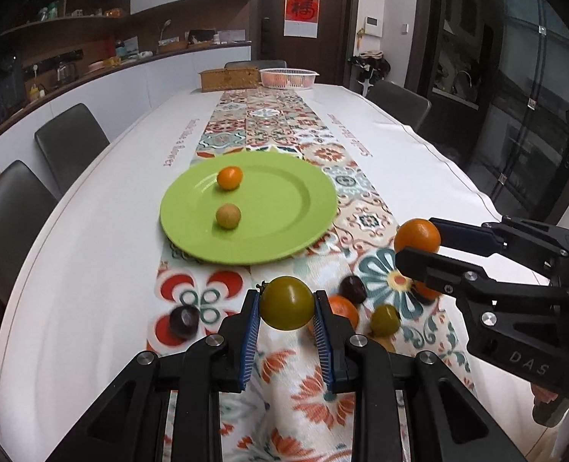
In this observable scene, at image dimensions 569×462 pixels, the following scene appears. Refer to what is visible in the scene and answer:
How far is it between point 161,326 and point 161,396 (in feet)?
0.453

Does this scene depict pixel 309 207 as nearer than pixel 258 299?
No

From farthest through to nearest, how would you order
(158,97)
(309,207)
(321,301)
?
(158,97), (309,207), (321,301)

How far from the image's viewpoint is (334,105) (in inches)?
27.66

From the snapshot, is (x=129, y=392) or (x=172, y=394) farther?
(x=172, y=394)

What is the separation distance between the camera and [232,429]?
0.121 metres

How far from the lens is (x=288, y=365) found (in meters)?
0.160

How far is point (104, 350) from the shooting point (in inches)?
5.80

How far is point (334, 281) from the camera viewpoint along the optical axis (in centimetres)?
21.8

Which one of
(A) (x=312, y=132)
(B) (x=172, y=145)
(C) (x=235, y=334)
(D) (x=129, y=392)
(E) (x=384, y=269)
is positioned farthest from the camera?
(A) (x=312, y=132)

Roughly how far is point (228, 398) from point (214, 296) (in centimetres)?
9.3

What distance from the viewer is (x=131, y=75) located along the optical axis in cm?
111.3

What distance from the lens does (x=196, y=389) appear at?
53mm

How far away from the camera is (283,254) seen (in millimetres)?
214

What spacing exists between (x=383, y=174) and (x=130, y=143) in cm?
58.4

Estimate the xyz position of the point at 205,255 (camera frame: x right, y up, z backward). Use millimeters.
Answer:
(-73, -23, -209)

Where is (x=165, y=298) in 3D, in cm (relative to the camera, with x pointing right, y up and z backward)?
(-11.4, -6.3, -19.6)

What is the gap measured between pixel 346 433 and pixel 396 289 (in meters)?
0.145

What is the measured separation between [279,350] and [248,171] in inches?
10.08

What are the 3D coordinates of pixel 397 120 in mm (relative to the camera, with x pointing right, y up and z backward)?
(385, 383, -672)

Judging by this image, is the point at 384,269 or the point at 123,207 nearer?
the point at 384,269

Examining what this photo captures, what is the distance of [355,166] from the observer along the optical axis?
38.4 cm

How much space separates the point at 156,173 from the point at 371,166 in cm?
38.0
